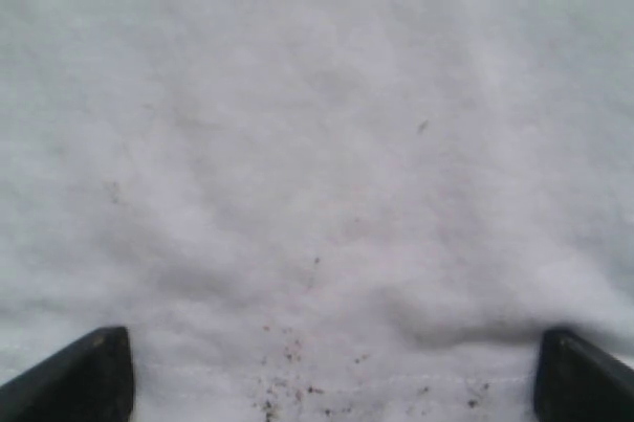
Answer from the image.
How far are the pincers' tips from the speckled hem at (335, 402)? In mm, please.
9 mm
